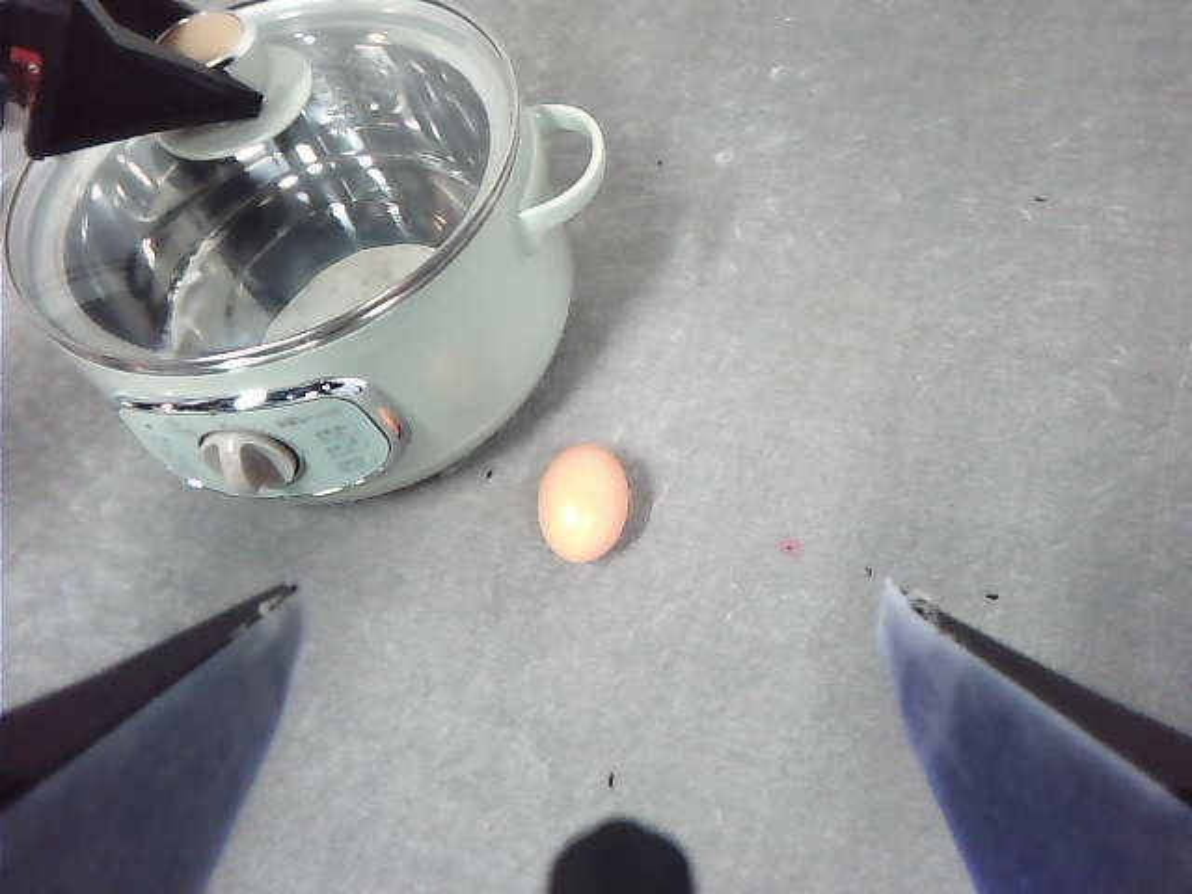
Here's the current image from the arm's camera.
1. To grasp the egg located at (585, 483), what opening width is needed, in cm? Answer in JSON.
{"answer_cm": 4.2}
